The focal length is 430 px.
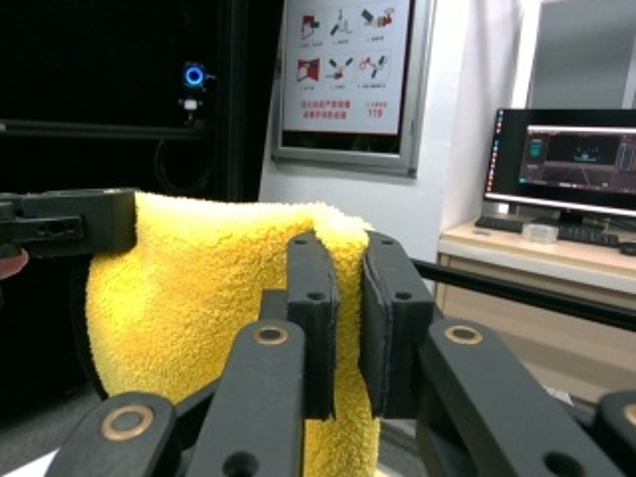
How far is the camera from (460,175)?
59.35 inches

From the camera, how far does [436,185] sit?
1.422 m

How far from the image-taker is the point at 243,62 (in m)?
1.495

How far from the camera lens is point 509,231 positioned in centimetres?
152.1

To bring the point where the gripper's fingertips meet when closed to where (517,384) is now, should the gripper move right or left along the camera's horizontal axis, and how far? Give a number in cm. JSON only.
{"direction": "right", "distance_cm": 2.3}

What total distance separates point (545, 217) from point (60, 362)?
1.902 m

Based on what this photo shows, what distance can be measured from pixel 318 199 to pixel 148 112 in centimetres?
69.0

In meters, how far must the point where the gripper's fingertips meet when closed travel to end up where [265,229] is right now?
0.031

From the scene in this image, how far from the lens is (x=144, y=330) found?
0.527 ft

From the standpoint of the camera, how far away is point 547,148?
5.270ft

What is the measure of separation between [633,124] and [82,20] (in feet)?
5.699

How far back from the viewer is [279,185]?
5.913 feet

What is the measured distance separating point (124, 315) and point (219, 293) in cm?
5.0

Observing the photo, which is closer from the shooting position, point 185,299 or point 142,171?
point 185,299

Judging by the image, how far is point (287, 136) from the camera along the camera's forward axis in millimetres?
1739

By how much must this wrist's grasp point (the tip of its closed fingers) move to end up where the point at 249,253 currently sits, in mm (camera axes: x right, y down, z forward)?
(-26, -2, 22)

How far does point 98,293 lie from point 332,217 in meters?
0.105

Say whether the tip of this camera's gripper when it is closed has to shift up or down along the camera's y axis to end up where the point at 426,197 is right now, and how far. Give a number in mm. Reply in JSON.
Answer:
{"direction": "up", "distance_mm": 142}

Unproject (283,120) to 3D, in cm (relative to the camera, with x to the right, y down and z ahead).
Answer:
(-14.2, -47.7, 173.7)

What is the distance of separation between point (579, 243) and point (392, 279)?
1.557m

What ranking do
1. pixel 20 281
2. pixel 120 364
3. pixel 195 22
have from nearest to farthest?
pixel 120 364 → pixel 20 281 → pixel 195 22

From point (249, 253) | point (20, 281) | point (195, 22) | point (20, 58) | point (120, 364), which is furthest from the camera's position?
point (195, 22)

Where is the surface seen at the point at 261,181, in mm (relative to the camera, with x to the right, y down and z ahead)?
(-246, -244, 1855)

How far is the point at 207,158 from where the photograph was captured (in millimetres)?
1621

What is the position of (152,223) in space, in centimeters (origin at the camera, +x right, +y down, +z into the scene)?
(-6.5, -0.6, 16.6)

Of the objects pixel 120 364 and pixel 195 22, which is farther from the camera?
pixel 195 22
